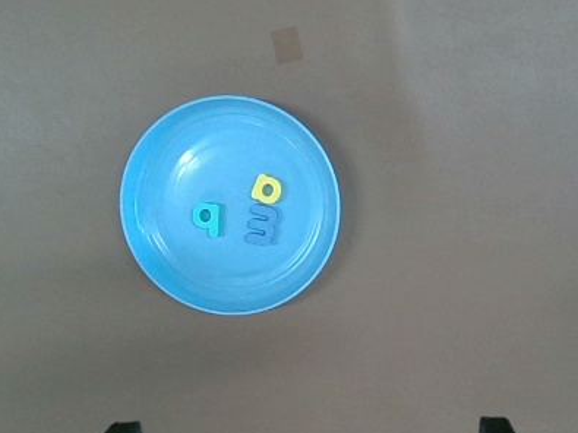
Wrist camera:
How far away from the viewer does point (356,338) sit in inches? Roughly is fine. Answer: That's 21 inches.
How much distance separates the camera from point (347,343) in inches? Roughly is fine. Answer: 22 inches.
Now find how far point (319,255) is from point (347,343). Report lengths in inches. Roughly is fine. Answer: My estimate is 4 inches.
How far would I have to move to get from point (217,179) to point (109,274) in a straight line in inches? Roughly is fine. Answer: 6 inches or so.
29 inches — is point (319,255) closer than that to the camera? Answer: yes
